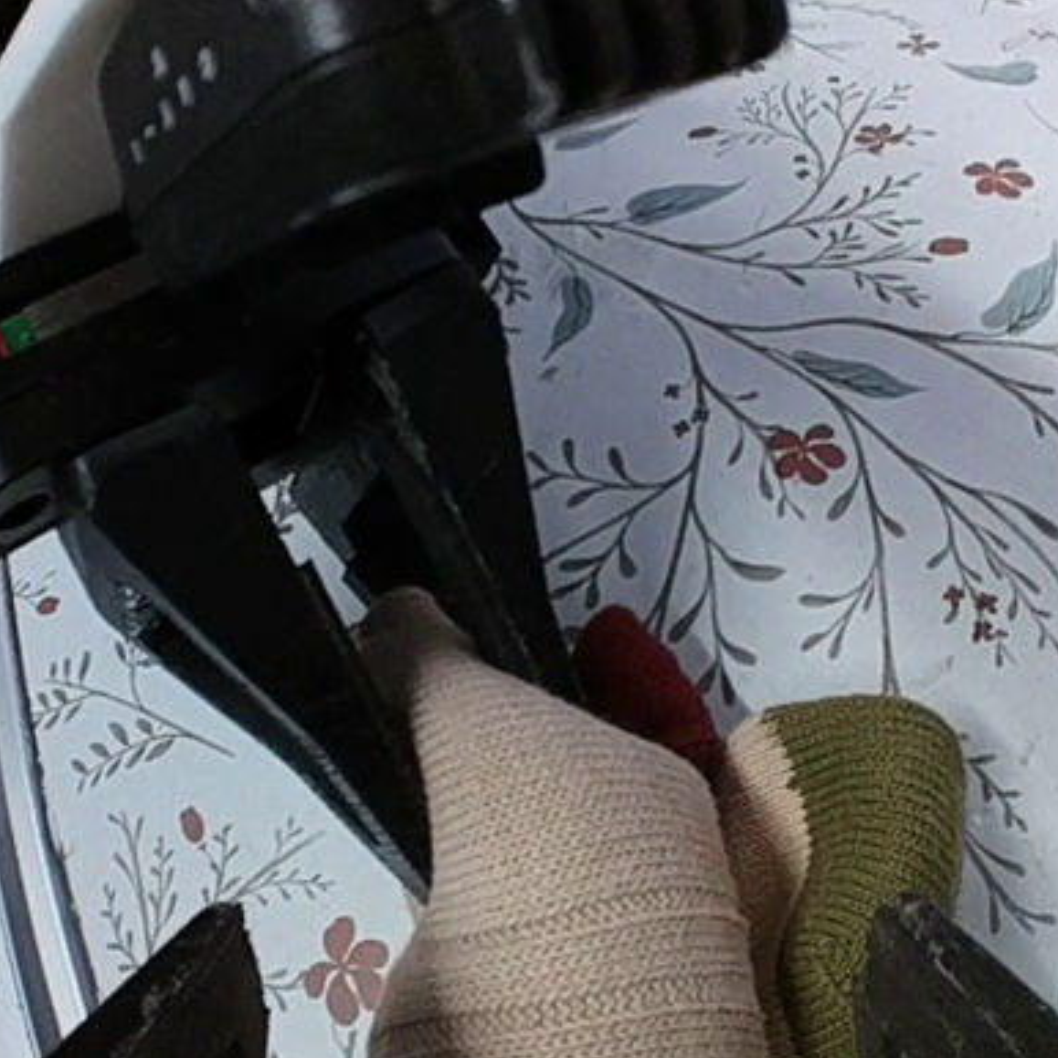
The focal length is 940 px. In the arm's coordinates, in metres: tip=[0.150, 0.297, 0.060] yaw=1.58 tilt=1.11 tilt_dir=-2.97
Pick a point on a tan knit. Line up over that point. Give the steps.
Tan knit: at (574, 993)
Going straight down, the gripper lands at: (561, 950)
Gap right in the image ≈ 0.002 m
Gap up in the image ≈ -0.005 m
Image right, in the arm's axes = (cos(yaw), sin(yaw)) = (cos(1.58), sin(1.58)) = (-0.009, 1.000)
Image up, in the arm's axes = (-sin(yaw), cos(yaw)) = (-1.000, -0.009)
Move = gap right * image right + gap up * image up = 0.002 * (-0.009, 1.000) + (-0.005) * (-1.000, -0.009) = (0.005, 0.002) m
New position = tip + move = (0.150, 0.297) + (0.005, 0.002) = (0.155, 0.299) m
Length of the move = sqrt(0.005^2 + 0.002^2) = 0.005 m
Lined up before the move (within 0.02 m)? 0.005 < 0.02, so yes
